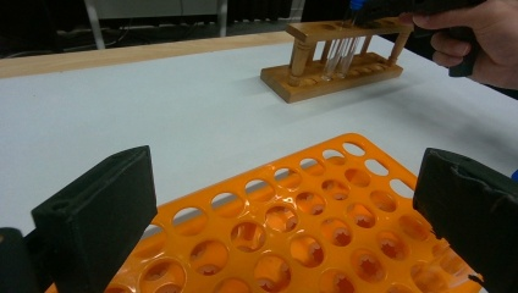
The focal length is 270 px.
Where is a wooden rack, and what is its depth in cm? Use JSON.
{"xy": [296, 81], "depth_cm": 33.2}
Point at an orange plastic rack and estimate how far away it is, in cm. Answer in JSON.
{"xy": [308, 226], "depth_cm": 14.9}
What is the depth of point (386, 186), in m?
0.181
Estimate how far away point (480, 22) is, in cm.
26.0
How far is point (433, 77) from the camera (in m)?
0.462
